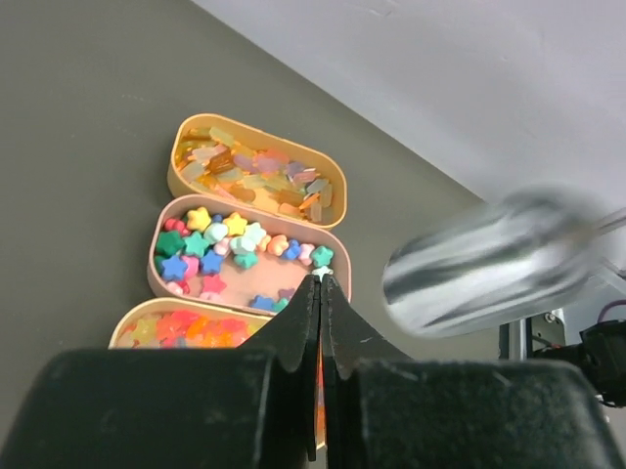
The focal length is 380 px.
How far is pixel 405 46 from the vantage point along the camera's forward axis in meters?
0.547

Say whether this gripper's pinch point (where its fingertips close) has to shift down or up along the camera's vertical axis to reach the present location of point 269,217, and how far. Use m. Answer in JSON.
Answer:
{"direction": "up", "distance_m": 0.037}

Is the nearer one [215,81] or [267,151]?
[267,151]

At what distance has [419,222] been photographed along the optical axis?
54.6 cm

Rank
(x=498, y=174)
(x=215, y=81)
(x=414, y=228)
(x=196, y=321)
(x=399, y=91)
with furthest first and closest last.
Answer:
(x=498, y=174) > (x=399, y=91) > (x=414, y=228) > (x=215, y=81) > (x=196, y=321)

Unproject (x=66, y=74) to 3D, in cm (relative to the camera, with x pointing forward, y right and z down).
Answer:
(38.9, -26.0, -16.6)

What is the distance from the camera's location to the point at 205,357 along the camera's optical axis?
34 mm

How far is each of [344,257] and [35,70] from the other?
362 millimetres

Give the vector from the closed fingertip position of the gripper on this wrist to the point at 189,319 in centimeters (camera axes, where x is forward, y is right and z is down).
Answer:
(16.8, -10.8, 5.2)

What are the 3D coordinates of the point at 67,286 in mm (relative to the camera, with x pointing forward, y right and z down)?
(307, -203, 42)

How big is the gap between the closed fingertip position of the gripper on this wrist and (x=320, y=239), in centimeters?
25.7

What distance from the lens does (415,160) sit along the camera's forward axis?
1.988 ft

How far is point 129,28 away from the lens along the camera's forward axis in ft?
1.492

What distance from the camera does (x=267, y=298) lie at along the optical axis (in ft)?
1.204

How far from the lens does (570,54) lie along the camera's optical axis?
494mm

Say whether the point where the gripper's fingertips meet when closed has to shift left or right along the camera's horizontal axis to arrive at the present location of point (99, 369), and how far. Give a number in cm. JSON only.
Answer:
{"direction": "left", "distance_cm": 2.0}

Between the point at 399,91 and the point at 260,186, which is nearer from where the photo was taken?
the point at 260,186

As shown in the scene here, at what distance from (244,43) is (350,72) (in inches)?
6.60

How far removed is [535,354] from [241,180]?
45.4 centimetres

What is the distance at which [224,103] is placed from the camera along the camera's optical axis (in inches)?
18.65

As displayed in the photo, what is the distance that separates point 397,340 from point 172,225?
27.3 centimetres

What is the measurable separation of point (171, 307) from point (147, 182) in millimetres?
144

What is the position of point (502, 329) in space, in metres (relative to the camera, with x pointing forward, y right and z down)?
(0.527, 0.256, 0.132)

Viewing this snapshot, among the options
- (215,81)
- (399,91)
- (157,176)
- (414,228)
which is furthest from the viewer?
(399,91)

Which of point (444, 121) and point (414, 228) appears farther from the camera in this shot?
point (444, 121)

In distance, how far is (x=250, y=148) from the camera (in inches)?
17.08

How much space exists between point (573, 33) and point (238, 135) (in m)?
0.438
